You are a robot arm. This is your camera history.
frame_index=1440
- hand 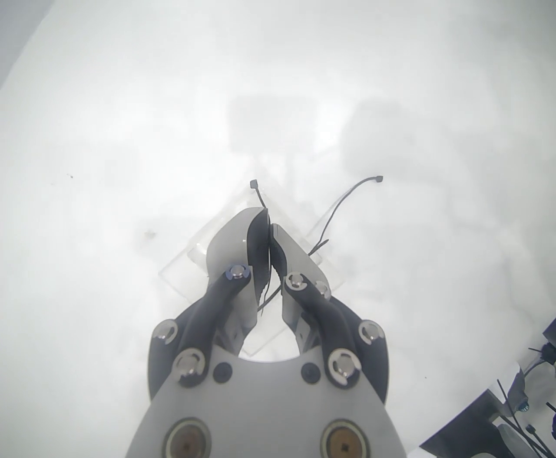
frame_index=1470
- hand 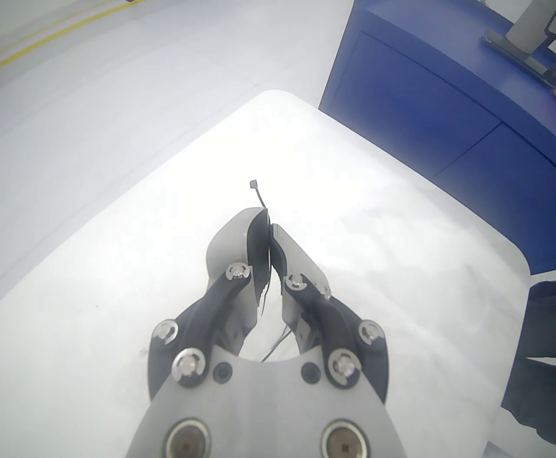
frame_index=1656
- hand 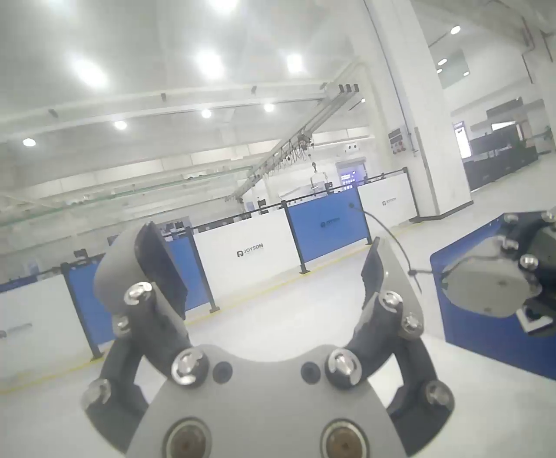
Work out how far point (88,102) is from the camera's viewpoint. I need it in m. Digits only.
3.891
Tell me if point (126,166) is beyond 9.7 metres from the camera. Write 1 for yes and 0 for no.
0
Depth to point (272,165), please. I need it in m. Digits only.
6.993
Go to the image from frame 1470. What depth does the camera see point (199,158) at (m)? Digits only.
0.334
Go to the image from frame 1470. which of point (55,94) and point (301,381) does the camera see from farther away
point (55,94)
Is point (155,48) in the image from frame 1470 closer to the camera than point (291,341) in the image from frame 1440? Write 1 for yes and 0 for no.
0
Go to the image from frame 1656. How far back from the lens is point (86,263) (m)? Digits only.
2.664
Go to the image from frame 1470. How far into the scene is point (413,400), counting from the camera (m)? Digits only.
0.236
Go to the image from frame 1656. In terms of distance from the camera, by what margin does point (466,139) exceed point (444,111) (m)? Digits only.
2.241
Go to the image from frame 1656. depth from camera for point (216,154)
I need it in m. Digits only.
6.257
